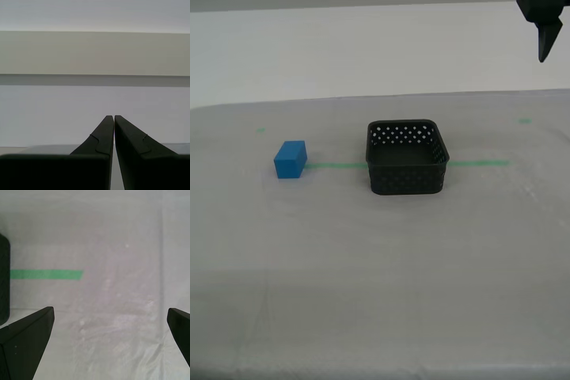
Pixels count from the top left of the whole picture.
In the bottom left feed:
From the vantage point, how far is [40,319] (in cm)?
8.6

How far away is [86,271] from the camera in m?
0.31

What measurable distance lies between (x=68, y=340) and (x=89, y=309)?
74 mm

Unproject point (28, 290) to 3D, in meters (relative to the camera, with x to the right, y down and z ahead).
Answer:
(-0.130, 0.011, 0.305)

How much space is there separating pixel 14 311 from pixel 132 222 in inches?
11.76

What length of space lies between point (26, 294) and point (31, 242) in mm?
106

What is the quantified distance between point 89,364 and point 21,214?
32.9 cm

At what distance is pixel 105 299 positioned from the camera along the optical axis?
1.010 feet

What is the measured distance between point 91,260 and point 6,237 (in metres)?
0.18

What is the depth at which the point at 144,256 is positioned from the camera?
315 millimetres

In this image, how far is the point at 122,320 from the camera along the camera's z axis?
307 mm

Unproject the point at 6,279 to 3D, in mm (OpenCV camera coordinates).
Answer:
(-168, -9, 293)

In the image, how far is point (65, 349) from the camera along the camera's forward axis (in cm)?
30.0

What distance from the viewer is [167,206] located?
32.0 centimetres

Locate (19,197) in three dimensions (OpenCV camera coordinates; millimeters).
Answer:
(-153, -178, 312)

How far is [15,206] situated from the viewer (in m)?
0.31

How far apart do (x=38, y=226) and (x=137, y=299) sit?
9.77 inches

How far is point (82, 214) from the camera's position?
1.031 feet
